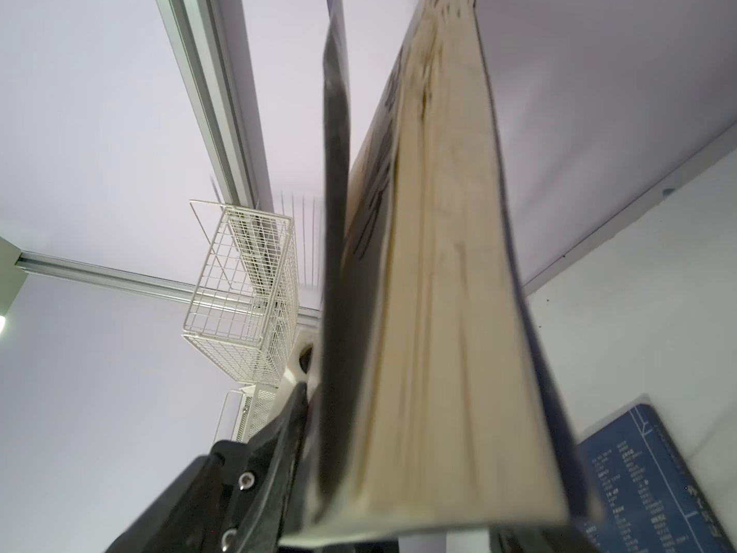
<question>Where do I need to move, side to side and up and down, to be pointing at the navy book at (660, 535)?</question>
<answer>Move 212 mm right and 165 mm down to align with the navy book at (660, 535).</answer>
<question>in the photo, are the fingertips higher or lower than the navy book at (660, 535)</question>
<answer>The fingertips are higher in the photo.</answer>
